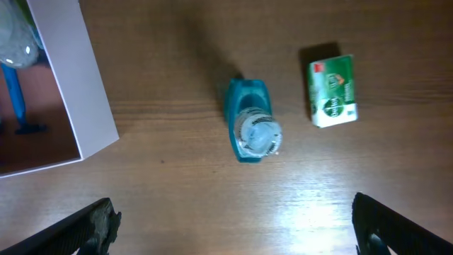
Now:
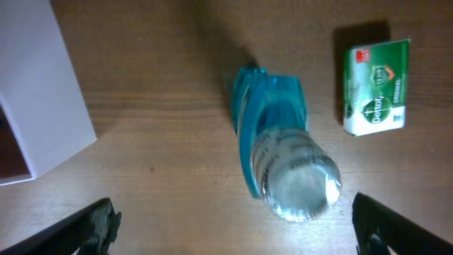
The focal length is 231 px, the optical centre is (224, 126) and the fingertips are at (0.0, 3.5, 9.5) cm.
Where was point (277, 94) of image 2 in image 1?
[249, 88]
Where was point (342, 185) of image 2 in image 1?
[317, 171]
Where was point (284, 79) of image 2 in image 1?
[255, 80]
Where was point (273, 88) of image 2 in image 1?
[246, 85]
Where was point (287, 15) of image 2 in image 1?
[263, 40]
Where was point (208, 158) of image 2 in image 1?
[207, 151]
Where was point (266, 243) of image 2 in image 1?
[258, 223]
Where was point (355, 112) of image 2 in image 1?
[318, 109]
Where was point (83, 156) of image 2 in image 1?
[107, 153]
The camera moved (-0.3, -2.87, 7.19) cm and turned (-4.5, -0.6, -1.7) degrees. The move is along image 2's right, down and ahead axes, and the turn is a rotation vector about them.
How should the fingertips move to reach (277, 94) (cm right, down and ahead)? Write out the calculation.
Same point in image 1: (249, 88)
Lens distortion: small
Corrected for the turn = (249, 88) rotated by (4.5, 0.6, 1.7) degrees = (253, 70)
Shift in x = 253 - 277 = -24 px
Pixels from centre = 253 - 224 = 29 px
Depth = (focal length × move right - pixels from centre × move ahead) / shift = (231 × (-0.3) - 29 × 7.19) / (-24) = (-69.3 - 208.51) / (-24) = -277.81 / (-24) = 11.6 cm
Right of the camera = (x - centre x) × depth / focal length = (277 - 224) × 11.6 / 231 = 2.7 cm
Down from the camera = (y - centre y) × depth / focal length = (94 - 126) × 11.6 / 231 = -1.6 cm
Offset = (right, down, depth) - fingertips = (2.7, -1.6, 11.6) - (0.0, 3.5, 9.5) = (2.7, -5.1, 2.1) cm
Between the fingers? no
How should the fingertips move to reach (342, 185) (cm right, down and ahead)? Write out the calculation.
Same point in image 1: (317, 171)
Lens distortion: small
Corrected for the turn = (317, 171) rotated by (4.5, 0.6, 1.7) degrees = (318, 155)
Shift in y = 155 - 185 = -30 px
Pixels from centre = 155 - 126 = 29 px
Depth = (focal length × move down - pixels from centre × move ahead) / shift = (231 × (-2.87) - 29 × 7.19) / (-30) = (-662.97 - 208.51) / (-30) = -871.48 / (-30) = 29.0 cm
Right of the camera ≈ 15.0 cm
Down from the camera ≈ 7.5 cm
Offset = (right, down, depth) - fingertips = (15.0, 7.5, 29.0) - (0.0, 3.5, 9.5) = (15.0, 4.0, 19.5) cm
Between the fingers? no
